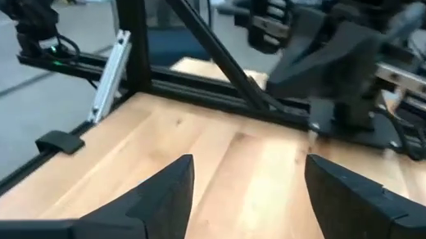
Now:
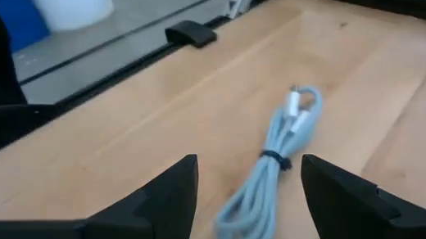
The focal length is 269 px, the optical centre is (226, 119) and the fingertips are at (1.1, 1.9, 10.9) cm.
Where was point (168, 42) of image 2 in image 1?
[40, 153]
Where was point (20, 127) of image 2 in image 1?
out of view
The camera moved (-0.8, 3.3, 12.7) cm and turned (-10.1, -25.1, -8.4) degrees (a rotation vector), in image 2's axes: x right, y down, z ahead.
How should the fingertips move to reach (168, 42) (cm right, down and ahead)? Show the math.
In image 1: (40, 153)
Lens distortion: small
Without the rotation = (40, 153) rotated by (10.1, 25.1, 8.4) degrees = (181, 88)
Shift in y = 88 - 42 = 46 px
Pixels from centre = 88 - 119 = -31 px
Depth = (focal length × move down - pixels from centre × move ahead) / shift = (269 × 3.3 - (-31) × 12.7) / 46 = (887.7 - (-393.7)) / 46 = 1281.4 / 46 = 27.9 cm
Right of the camera = (x - centre x) × depth / focal length = (168 - 226) × 27.9 / 269 = -6.0 cm
Down from the camera = (y - centre y) × depth / focal length = (42 - 119) × 27.9 / 269 = -8.0 cm
From the fingertips = (right, down, depth) - fingertips = (-6.0, -8.0, 27.9) - (1.1, 1.9, 10.9) = (-7.1, -9.9, 17.0) cm
Is that point where the fingertips would close? no
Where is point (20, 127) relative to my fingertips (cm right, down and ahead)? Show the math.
In image 1: out of view, so can't triangulate
Depth ≈ 19.9 cm
Right of the camera ≈ -15.5 cm
Down from the camera ≈ 0.6 cm
From the fingertips = (right, down, depth) - fingertips = (-15.5, 0.6, 19.9) - (1.1, 1.9, 10.9) = (-16.6, -1.3, 9.0) cm
Is that point where the fingertips would close? no
